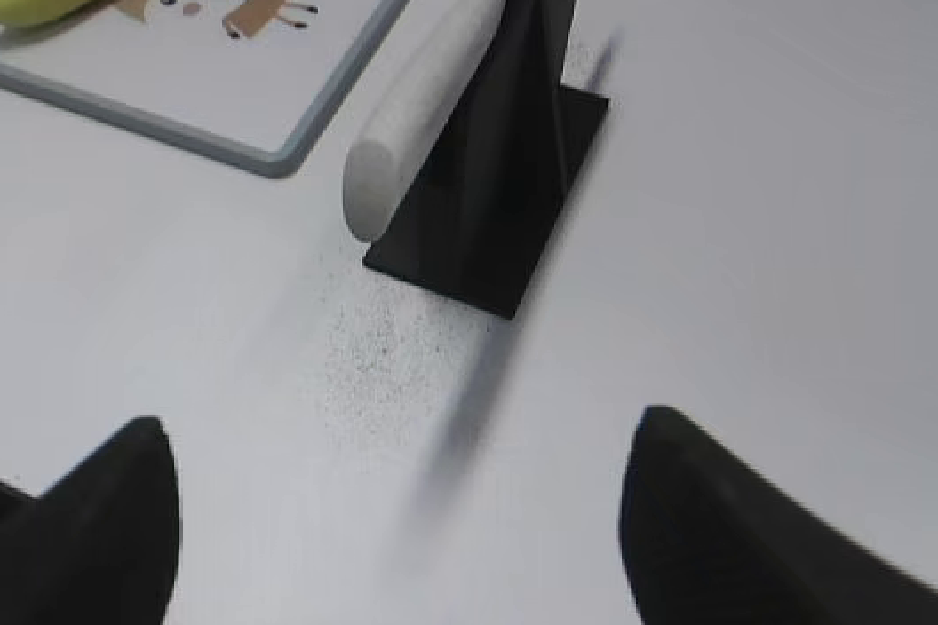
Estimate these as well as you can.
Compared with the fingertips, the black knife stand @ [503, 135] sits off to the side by 2in right.
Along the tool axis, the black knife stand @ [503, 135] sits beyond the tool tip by 11in.
